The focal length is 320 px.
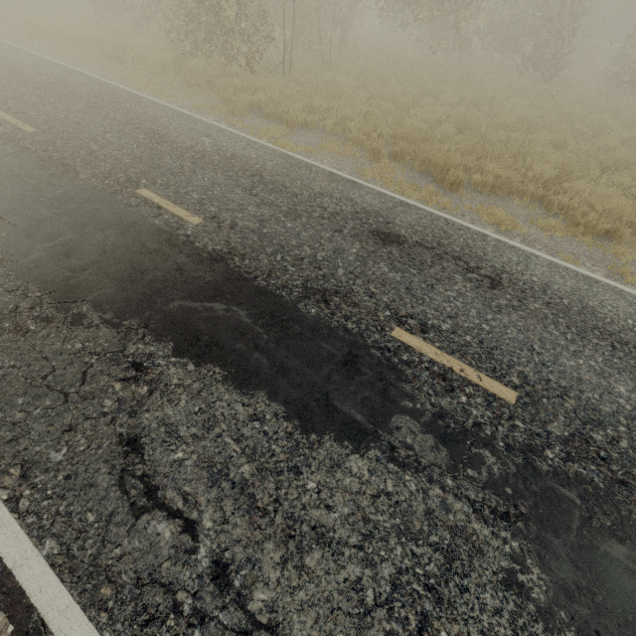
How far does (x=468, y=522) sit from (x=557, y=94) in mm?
21953

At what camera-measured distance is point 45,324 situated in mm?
3555

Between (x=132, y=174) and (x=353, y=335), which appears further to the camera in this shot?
(x=132, y=174)

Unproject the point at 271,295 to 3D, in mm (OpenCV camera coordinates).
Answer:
(-604, -292, 4156)

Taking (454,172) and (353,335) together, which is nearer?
(353,335)

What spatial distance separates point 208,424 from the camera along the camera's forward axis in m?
2.98

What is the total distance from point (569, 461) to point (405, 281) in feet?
8.99

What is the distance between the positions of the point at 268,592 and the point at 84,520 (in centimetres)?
151

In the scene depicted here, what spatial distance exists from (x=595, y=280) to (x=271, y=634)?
21.6ft

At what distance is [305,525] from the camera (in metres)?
2.53

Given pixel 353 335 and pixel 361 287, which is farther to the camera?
pixel 361 287

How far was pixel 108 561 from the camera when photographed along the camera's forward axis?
7.55 ft

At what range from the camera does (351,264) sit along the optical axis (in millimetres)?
4785

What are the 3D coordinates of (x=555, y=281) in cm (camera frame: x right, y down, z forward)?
(385, -59, 517)

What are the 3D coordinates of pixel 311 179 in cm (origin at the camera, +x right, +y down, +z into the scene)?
(-14, -293, 673)

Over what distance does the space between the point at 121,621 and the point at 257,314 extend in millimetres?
2798

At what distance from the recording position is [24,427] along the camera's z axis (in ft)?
9.32

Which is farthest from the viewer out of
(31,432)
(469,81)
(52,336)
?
(469,81)

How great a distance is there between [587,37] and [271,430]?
27.7 meters

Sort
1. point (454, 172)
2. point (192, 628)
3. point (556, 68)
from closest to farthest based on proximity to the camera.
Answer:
point (192, 628) → point (454, 172) → point (556, 68)

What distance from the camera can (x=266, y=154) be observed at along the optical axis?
24.2 feet

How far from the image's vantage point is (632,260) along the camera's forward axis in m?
6.30

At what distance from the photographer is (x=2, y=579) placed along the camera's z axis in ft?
7.30
